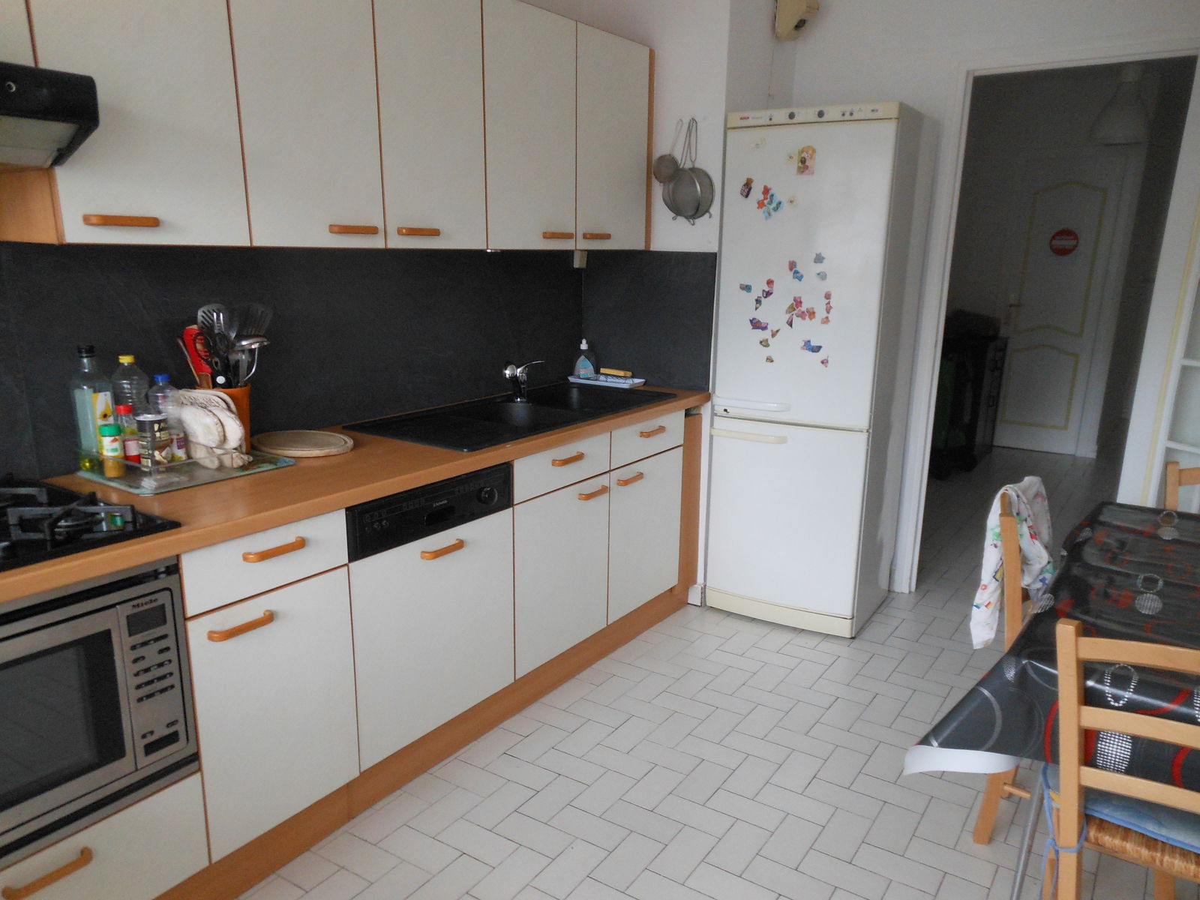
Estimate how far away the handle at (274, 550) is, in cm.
186.7
